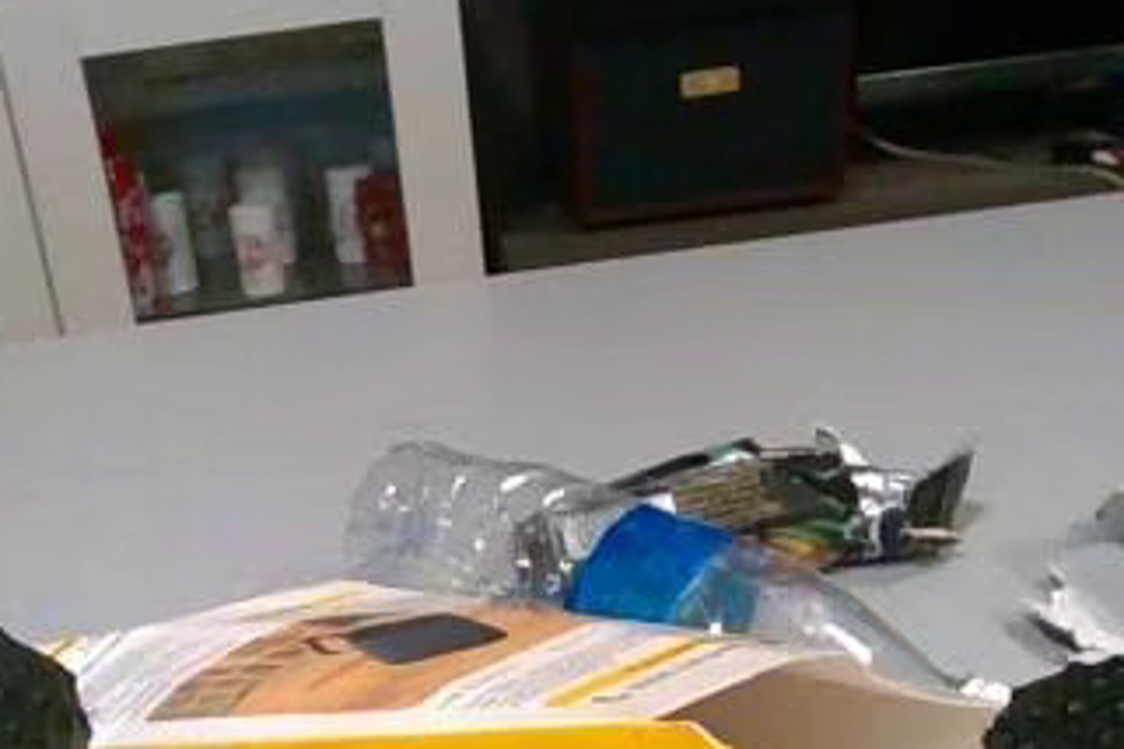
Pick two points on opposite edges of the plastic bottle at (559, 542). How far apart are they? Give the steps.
Physical size ≈ 10.9 cm
Edge pixels: (356, 503), (855, 599)
Size in pixels = √((855 - 356)² + (599 - 503)²) = 508 px
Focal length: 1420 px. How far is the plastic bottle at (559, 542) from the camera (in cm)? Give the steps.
Depth = focal length × physical size / size in pixels = 1420 × 10.9 / 508 = 30.5 cm
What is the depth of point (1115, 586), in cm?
33.9
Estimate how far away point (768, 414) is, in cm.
48.2
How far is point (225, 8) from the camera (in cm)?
107.0
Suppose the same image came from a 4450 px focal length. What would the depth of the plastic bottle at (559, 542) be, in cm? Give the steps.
Depth = focal length × physical size / size in pixels = 4450 × 10.9 / 508 = 95.5 cm
